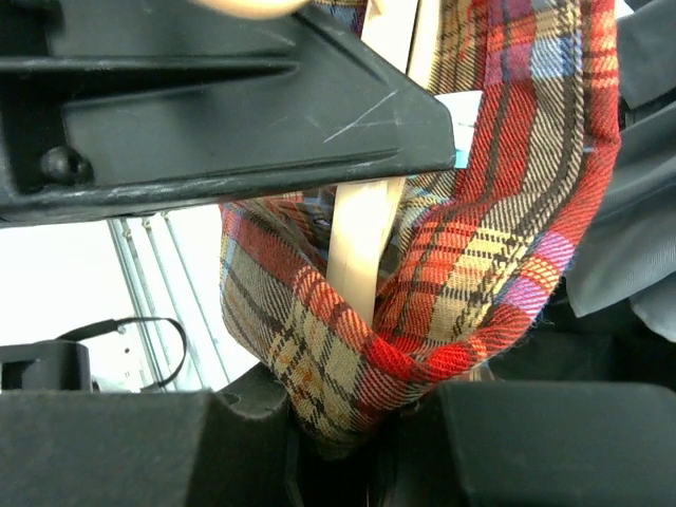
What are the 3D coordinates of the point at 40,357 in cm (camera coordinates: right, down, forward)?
(-23.4, 7.8, 33.4)

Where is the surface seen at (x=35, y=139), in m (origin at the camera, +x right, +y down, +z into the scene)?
(-0.046, -0.018, 0.064)

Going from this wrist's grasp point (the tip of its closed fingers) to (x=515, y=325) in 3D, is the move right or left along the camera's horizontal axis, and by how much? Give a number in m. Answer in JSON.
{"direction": "right", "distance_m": 0.036}

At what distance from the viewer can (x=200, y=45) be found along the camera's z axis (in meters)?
0.071

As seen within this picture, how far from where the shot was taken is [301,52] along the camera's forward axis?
0.077 meters

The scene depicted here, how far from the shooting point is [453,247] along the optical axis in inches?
3.34

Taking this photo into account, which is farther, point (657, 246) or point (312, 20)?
point (657, 246)

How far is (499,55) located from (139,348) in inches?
19.82

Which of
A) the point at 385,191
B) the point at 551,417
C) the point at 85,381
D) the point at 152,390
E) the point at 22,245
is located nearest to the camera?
the point at 551,417

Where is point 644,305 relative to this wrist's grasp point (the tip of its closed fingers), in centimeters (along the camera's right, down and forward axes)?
(20.5, 0.7, 11.8)

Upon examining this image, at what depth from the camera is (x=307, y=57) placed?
77 millimetres

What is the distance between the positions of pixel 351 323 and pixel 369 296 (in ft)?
0.054

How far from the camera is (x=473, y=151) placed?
0.304 feet

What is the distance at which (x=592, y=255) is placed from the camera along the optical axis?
11.79 inches

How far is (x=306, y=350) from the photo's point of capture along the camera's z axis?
7.6cm

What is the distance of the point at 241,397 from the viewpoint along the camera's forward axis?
7.6cm

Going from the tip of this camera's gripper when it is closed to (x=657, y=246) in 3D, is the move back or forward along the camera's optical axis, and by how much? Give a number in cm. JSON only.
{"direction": "forward", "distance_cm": 10.2}

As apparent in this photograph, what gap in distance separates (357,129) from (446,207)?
28mm

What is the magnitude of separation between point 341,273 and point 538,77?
2.29 inches

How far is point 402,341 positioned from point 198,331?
455mm

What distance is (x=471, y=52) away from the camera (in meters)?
0.094

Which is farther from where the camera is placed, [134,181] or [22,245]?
[22,245]

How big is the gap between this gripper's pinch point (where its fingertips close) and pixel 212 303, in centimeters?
39.5

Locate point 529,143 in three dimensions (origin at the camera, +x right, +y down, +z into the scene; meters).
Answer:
(0.041, -0.025, 0.087)

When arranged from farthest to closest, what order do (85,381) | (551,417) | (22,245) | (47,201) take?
(22,245) → (85,381) → (47,201) → (551,417)

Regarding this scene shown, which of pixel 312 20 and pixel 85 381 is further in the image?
pixel 85 381
